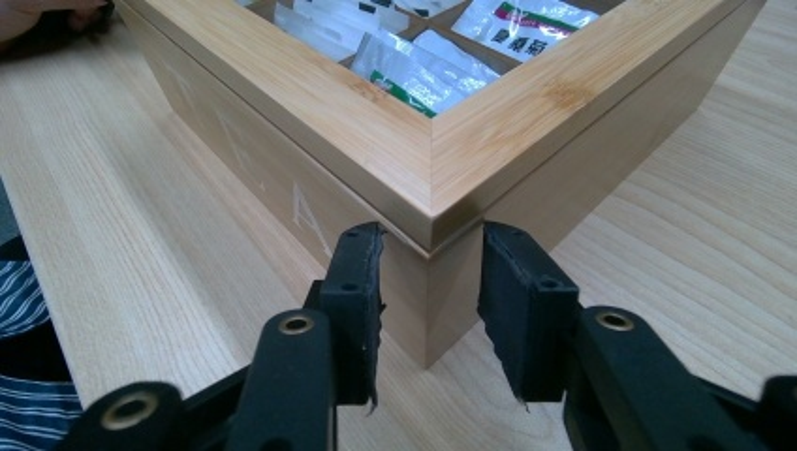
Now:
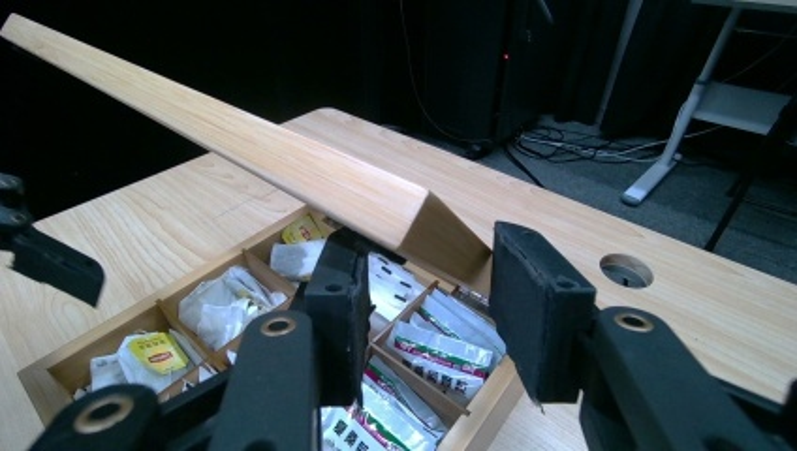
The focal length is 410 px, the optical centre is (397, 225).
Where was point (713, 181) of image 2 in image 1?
out of view
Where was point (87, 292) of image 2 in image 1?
moved
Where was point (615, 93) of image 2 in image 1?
out of view
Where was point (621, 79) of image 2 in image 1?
out of view
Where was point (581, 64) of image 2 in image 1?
out of view
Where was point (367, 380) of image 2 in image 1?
[528, 9]
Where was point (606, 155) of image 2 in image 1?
hidden
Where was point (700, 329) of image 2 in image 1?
out of view
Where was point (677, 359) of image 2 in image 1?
on the gripper
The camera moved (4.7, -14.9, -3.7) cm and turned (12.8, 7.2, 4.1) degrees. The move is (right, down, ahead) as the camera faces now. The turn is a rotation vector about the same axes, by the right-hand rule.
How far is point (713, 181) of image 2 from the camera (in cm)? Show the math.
Match in image 1: out of view, so can't triangulate
Depth by eye ≈ 180.1 cm
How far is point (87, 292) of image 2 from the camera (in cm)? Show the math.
Match in image 1: it moved, so can't triangulate
Depth by eye ≈ 19.3 cm
